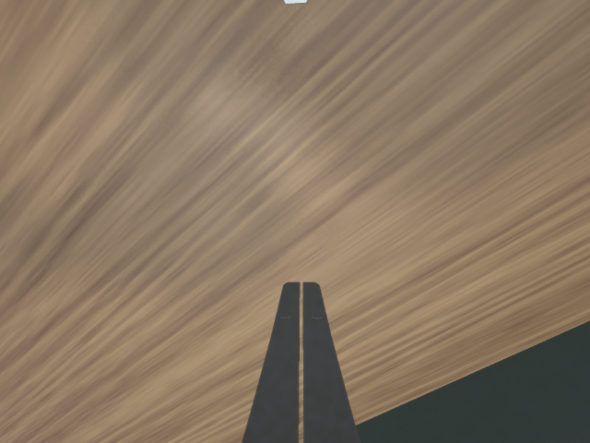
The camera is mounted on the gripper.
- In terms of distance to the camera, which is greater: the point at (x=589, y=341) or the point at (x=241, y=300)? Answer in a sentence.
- The point at (x=589, y=341) is the more distant one.
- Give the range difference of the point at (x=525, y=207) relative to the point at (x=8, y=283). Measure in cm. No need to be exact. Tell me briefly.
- Estimated -3 centimetres.
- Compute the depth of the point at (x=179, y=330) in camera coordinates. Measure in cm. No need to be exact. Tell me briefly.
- Approximately 23 centimetres.
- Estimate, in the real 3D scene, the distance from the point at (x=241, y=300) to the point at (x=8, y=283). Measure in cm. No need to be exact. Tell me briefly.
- About 14 centimetres, straight-line.
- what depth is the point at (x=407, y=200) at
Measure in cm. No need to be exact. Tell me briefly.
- Around 18 centimetres.
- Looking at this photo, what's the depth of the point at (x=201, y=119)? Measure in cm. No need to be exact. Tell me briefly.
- 16 centimetres, roughly.
